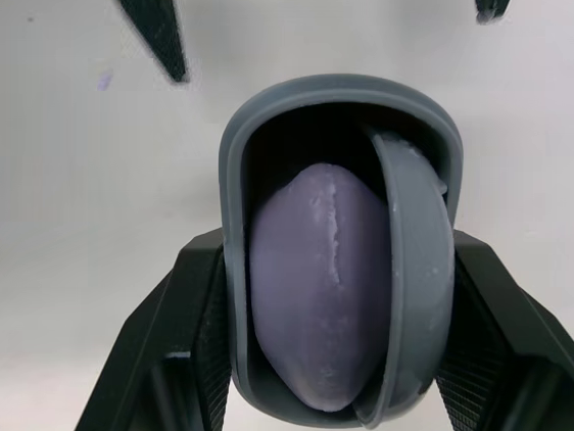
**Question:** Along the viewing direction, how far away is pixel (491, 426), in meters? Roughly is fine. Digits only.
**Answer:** 0.06

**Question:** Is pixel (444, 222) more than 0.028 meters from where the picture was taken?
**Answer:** Yes.

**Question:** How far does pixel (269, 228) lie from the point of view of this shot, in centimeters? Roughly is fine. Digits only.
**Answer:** 6

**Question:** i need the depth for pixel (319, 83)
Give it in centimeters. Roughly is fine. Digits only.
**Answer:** 6

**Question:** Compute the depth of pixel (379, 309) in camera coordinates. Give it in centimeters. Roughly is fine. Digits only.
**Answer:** 6

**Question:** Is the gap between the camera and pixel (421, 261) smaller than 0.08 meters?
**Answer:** Yes.

